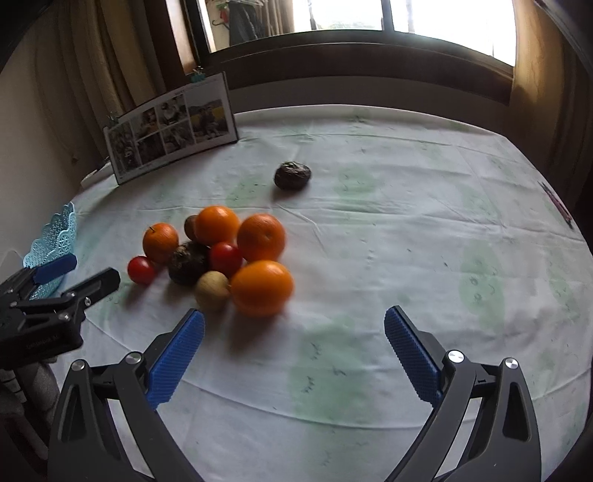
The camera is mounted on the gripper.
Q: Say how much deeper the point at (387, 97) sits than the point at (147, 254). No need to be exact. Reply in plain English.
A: Depth difference is 36 cm.
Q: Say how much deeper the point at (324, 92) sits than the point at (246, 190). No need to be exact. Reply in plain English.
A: Depth difference is 32 cm.
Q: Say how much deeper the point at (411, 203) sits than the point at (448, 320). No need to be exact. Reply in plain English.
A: Depth difference is 8 cm.
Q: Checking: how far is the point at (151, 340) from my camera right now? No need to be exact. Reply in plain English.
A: Its depth is about 15 cm.
